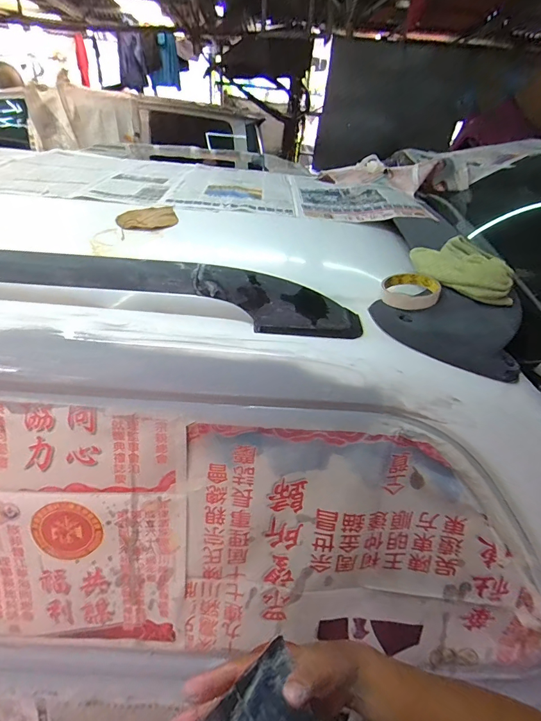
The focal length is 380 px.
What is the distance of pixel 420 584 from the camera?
1.882 ft

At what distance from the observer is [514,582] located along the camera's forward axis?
55.7 centimetres

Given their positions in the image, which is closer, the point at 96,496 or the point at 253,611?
the point at 96,496

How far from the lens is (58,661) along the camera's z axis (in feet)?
2.011

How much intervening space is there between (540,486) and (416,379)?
248 millimetres

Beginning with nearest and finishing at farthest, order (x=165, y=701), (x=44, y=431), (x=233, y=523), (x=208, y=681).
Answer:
(x=208, y=681), (x=44, y=431), (x=233, y=523), (x=165, y=701)

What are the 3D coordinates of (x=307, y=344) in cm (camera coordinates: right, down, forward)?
(4.9, -2.2, 50.0)

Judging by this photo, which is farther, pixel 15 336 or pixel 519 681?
pixel 519 681

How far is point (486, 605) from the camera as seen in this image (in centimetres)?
57.4

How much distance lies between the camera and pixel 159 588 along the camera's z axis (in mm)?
576

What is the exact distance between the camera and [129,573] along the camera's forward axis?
1.861 ft

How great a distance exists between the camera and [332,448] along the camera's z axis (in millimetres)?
511

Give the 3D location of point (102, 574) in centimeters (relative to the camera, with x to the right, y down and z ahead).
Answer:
(-24.9, 31.8, 56.2)

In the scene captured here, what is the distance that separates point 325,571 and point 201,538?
0.190 m

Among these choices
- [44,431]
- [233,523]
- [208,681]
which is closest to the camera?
[208,681]

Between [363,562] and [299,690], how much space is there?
27.0 cm

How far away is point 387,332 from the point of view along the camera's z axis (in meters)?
0.532

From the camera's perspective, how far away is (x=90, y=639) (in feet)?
1.976

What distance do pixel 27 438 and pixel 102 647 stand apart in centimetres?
37.8

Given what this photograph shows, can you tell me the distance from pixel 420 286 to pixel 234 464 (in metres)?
0.388

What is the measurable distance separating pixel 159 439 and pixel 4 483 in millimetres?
222

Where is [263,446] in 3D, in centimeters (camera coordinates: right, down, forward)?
(-0.9, 11.8, 51.6)
